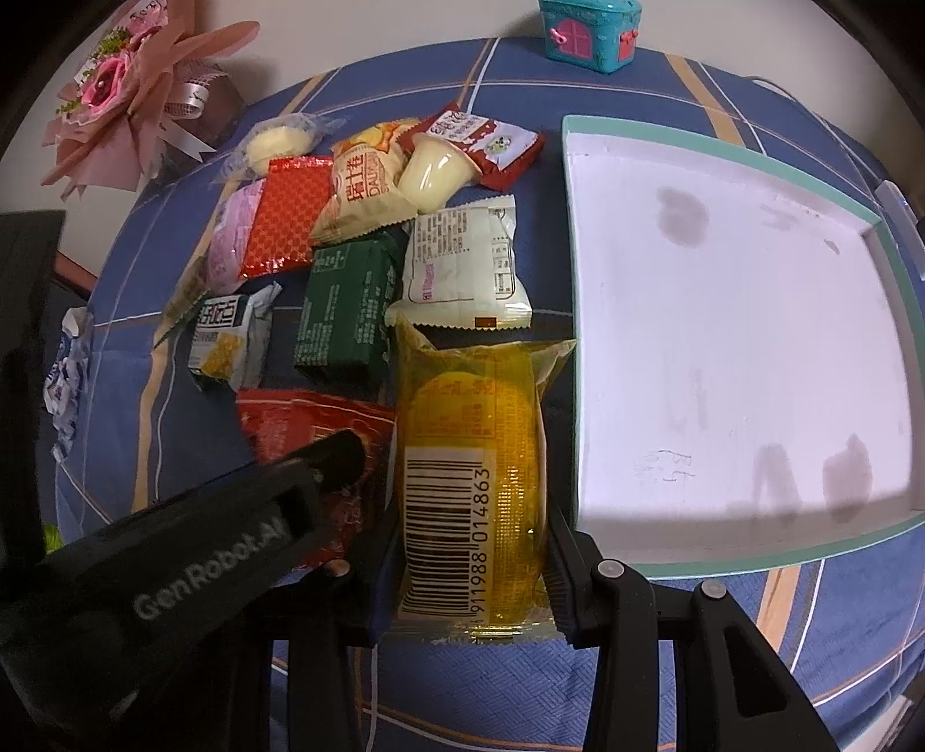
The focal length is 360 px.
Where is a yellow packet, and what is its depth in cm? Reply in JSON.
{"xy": [470, 465], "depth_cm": 8.6}
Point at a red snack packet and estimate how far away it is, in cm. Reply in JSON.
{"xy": [296, 189], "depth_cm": 19.7}
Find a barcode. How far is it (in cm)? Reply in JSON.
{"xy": [448, 484], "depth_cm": 8.5}
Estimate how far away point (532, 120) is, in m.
0.189
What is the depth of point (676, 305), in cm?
15.0
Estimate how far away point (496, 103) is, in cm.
19.9
